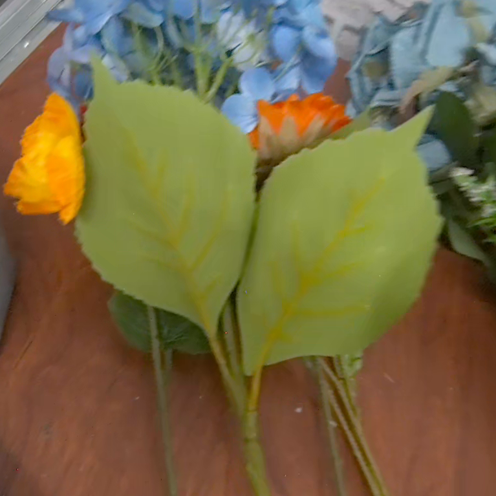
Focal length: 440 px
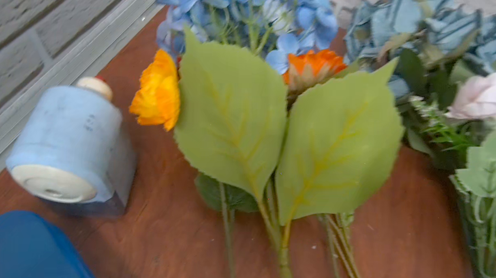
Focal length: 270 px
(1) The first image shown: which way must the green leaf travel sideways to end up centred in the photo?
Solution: left
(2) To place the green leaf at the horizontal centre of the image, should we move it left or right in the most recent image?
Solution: left
